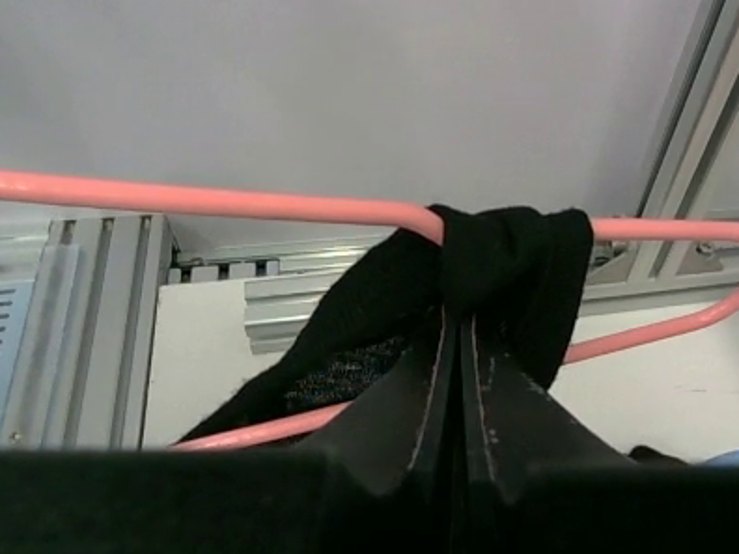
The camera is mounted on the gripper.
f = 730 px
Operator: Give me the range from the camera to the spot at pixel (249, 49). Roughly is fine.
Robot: About 50 centimetres
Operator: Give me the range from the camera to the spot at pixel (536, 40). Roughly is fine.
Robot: About 50 centimetres
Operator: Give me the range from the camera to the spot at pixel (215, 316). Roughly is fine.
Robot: About 57 centimetres
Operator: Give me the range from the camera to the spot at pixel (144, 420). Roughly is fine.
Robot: About 52 centimetres
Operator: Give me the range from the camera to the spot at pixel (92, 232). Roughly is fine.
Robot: About 62 centimetres
